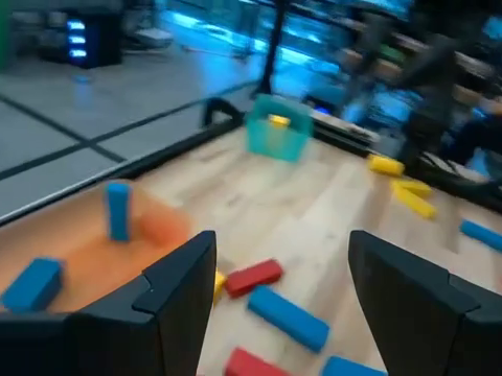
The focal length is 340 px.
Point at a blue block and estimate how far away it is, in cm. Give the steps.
Pixel: (282, 313)
Endpoints: (251, 293), (325, 341)
Span in the image = sqrt((325 - 251)^2 + (341 - 293)^2) = 88 px
Real span ≈ 9.1 cm
Depth = focal length * real span / span in the image = 340 * 9.1 / 88 = 35.2 cm
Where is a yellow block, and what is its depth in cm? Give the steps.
Pixel: (383, 165)
Endpoints: (368, 161), (403, 170)
Span in the image = sqrt((403 - 368)^2 + (170 - 161)^2) = 36 px
Real span ≈ 7.3 cm
Depth = focal length * real span / span in the image = 340 * 7.3 / 36 = 68.9 cm
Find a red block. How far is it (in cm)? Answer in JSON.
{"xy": [264, 273], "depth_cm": 40.7}
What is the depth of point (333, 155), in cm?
76.0
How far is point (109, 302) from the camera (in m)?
0.063
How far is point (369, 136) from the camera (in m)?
0.879
